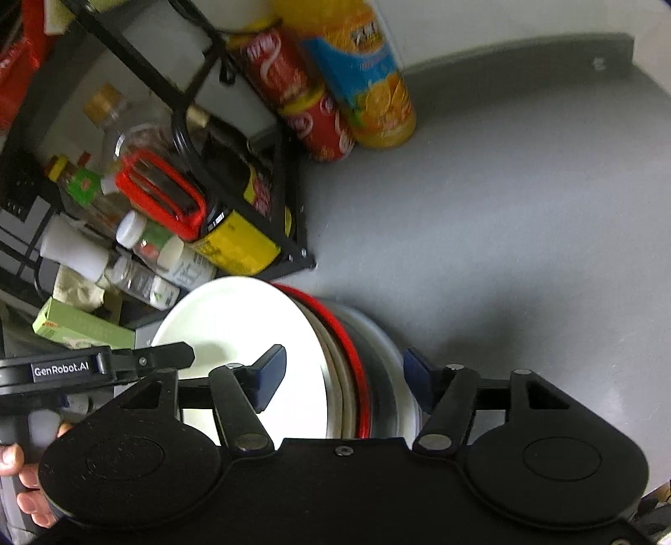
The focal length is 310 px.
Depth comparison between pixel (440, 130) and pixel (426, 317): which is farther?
pixel (440, 130)
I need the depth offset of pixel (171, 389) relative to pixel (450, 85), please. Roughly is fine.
approximately -25 cm
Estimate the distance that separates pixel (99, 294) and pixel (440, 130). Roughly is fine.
approximately 53 cm
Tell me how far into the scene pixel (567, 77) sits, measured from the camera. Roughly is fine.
approximately 27 cm
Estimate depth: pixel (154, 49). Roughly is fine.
approximately 23 cm
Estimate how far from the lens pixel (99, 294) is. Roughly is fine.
approximately 37 cm
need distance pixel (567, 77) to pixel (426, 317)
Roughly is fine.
approximately 38 cm
